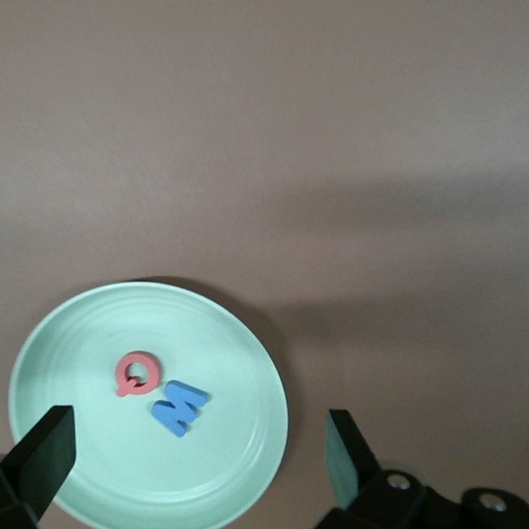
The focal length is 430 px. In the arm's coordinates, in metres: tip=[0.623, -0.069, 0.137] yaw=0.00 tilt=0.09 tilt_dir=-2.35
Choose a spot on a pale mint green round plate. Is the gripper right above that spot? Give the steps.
Pale mint green round plate: pixel (140, 476)
Spot straight below the gripper: (225, 329)
Error right in the image ≈ -0.069 m
Error up in the image ≈ -0.123 m
Image right, in the arm's axes = (cos(yaw), sin(yaw)) = (cos(0.00), sin(0.00)) = (1.000, 0.000)
Image up, in the arm's axes = (-sin(yaw), cos(yaw)) = (0.000, 1.000)
Move = error right × image right + error up × image up = -0.069 × (1.000, 0.000) + (-0.123) × (0.000, 1.000) = (-0.069, -0.123) m
Target = tip + move = (0.623, -0.069) + (-0.069, -0.123) = (0.554, -0.192) m
Distance to move = √((-0.069)² + (-0.123)²) = 0.141 m
Lined up (within 0.02 m)? 0.141 ≥ 0.02, so no
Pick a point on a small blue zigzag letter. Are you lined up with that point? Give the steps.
Small blue zigzag letter: pixel (176, 413)
Spot straight below the gripper: (225, 329)
Error right in the image ≈ -0.038 m
Error up in the image ≈ -0.067 m
Image right, in the arm's axes = (cos(yaw), sin(yaw)) = (cos(0.00), sin(0.00)) = (1.000, 0.000)
Image up, in the arm's axes = (-sin(yaw), cos(yaw)) = (0.000, 1.000)
Move = error right × image right + error up × image up = -0.038 × (1.000, 0.000) + (-0.067) × (0.000, 1.000) = (-0.038, -0.067) m
Target = tip + move = (0.623, -0.069) + (-0.038, -0.067) = (0.585, -0.136) m
Distance to move = √((-0.038)² + (-0.067)²) = 0.077 m
Lined up (within 0.02 m)? 0.077 ≥ 0.02, so no
